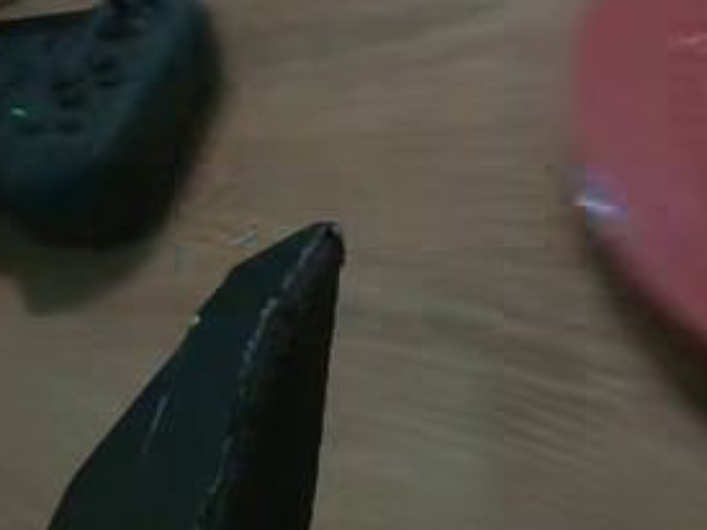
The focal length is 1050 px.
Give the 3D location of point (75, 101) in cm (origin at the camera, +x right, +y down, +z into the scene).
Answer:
(-7.9, -4.8, 31.4)

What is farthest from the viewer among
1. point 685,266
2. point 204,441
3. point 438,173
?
point 438,173

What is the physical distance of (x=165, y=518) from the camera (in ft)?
0.24

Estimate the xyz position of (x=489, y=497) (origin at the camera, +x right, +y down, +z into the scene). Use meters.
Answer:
(0.026, 0.044, 0.204)

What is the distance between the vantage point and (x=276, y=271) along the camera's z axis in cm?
9.7

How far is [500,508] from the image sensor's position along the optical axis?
0.661 feet

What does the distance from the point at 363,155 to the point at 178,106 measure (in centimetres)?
6.9

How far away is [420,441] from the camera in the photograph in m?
0.22

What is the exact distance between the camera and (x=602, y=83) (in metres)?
0.24

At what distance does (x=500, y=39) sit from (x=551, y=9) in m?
0.02

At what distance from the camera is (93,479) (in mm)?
78

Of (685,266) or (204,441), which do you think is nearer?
(204,441)

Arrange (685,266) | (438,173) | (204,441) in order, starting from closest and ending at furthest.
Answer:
(204,441)
(685,266)
(438,173)

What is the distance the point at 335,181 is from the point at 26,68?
116 millimetres

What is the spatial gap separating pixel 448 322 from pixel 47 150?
0.13 meters

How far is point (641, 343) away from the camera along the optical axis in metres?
0.21

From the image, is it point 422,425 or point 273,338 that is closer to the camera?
point 273,338

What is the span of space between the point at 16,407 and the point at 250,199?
0.257ft

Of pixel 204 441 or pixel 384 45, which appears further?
pixel 384 45

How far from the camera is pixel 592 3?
261mm

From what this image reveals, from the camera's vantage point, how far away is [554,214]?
0.24 meters

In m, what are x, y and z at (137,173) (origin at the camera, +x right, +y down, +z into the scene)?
(-0.059, -0.026, 0.306)

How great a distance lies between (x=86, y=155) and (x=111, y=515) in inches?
9.20
